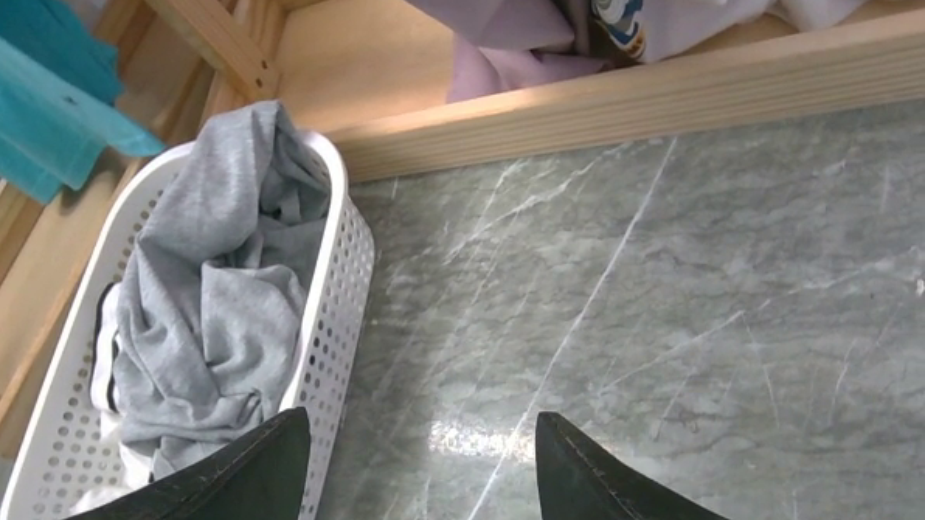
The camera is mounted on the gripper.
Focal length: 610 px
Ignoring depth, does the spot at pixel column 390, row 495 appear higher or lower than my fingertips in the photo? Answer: lower
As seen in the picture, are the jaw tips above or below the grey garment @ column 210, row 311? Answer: below
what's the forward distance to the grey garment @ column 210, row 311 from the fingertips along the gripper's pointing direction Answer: 168 millimetres
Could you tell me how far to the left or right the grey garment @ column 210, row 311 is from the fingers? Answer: left by 133 millimetres
